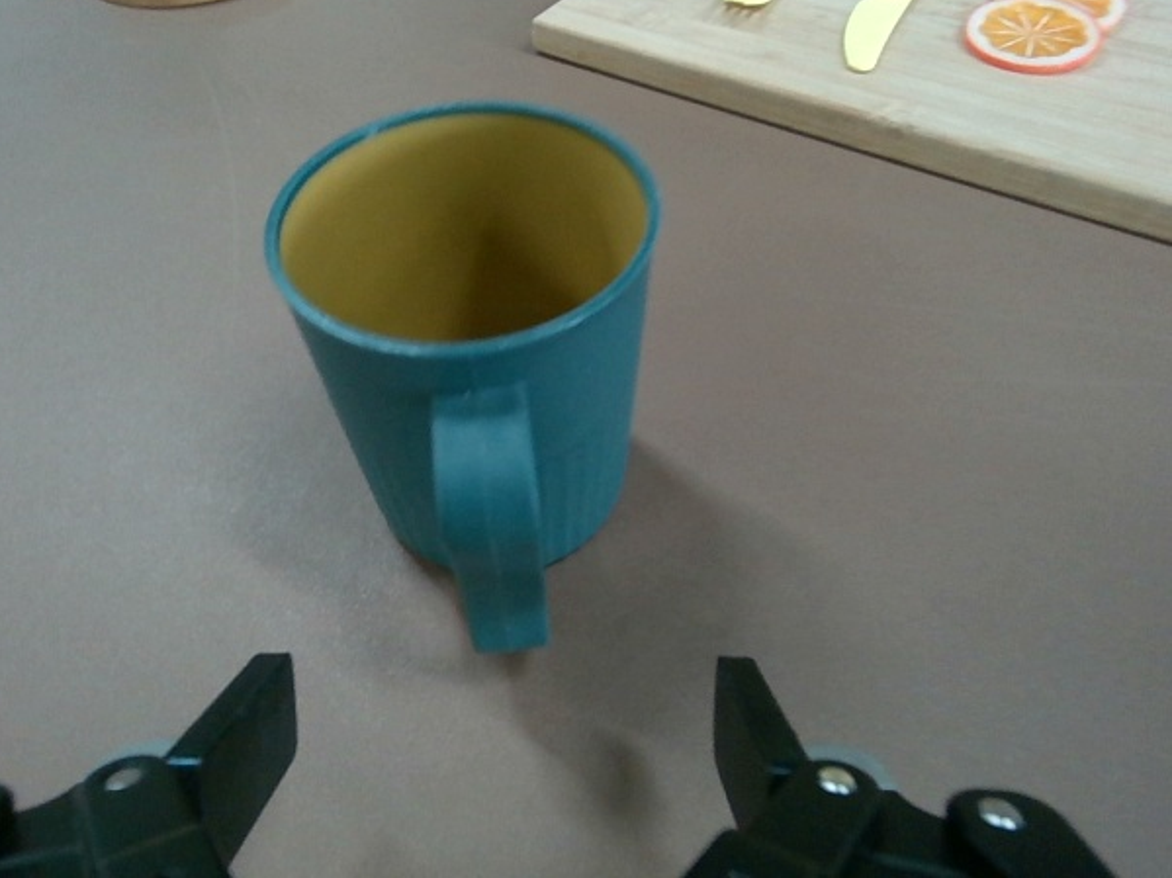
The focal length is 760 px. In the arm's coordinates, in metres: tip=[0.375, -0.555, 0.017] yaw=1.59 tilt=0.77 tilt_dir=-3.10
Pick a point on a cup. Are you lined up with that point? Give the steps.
Cup: pixel (460, 247)
Going straight down, the gripper lands at: (513, 738)
Offset right in the picture ≈ -0.014 m
Offset up in the picture ≈ 0.116 m
Picture right, in the arm's axes = (cos(yaw), sin(yaw)) = (cos(1.59), sin(1.59)) = (-0.019, 1.000)
Picture up, in the arm's axes = (-sin(yaw), cos(yaw)) = (-1.000, -0.019)
Move = offset right · picture right + offset up · picture up = -0.014 · (-0.019, 1.000) + 0.116 · (-1.000, -0.019) = (-0.116, -0.016) m
New position = tip + move = (0.375, -0.555) + (-0.116, -0.016) = (0.259, -0.571) m
Length of the move = √((-0.116)² + (-0.016)²) = 0.117 m
Lined up (within 0.02 m)? 0.117 ≥ 0.02, so no
